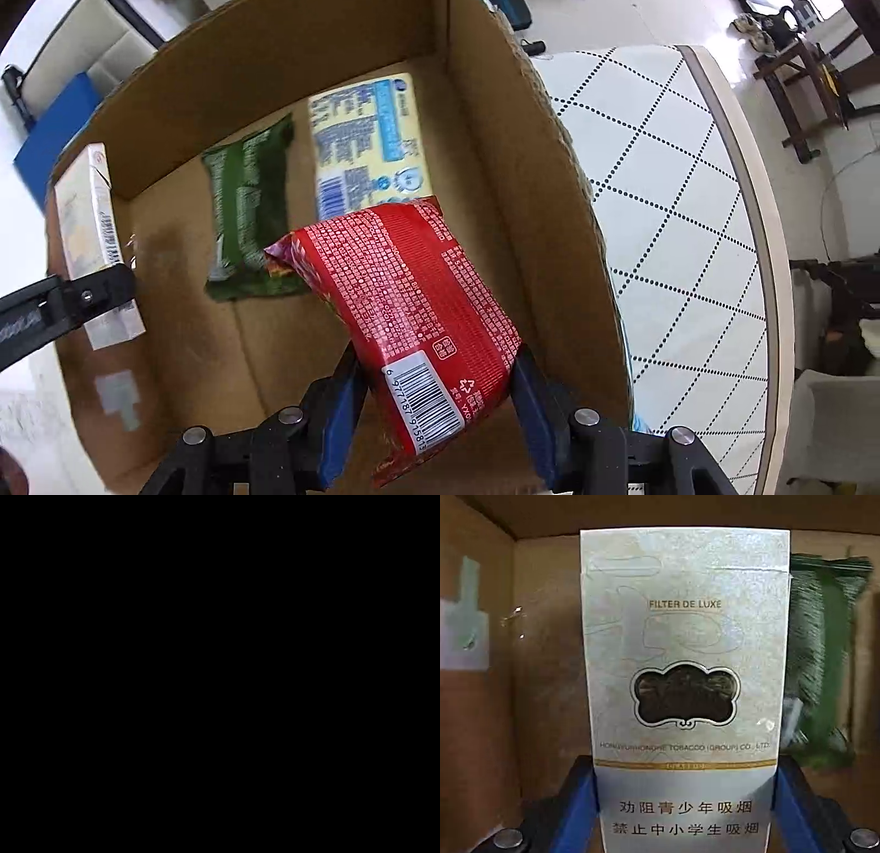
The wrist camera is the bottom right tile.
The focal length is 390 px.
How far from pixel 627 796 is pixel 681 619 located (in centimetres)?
5.3

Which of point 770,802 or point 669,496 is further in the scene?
point 669,496

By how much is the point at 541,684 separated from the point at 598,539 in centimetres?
13.4

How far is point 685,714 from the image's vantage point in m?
0.101

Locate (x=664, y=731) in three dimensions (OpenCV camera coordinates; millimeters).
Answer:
(1, 15, 103)

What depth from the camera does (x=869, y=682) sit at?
0.206 meters

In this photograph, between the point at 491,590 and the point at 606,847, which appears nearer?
the point at 606,847

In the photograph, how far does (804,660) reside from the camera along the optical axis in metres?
0.165

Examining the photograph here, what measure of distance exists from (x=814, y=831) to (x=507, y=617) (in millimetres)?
184

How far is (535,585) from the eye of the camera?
20.5 centimetres

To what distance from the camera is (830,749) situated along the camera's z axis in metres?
0.175

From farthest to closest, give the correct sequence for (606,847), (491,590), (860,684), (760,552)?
(860,684) → (491,590) → (606,847) → (760,552)

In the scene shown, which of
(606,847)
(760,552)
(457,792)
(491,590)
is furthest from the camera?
(491,590)

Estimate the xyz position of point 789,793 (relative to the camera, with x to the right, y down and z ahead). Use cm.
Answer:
(3.4, 3.2, 9.4)

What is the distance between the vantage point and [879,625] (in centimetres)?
20.3

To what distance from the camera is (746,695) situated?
0.100 metres

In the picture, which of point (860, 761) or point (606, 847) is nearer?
point (606, 847)

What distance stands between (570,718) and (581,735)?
0.038 ft

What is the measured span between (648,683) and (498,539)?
5.50 inches

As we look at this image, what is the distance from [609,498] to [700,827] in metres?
0.141

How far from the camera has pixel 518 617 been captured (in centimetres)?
20.6

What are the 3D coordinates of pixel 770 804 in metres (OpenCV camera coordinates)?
(0.033, 0.039, 0.108)

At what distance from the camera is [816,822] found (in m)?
0.080
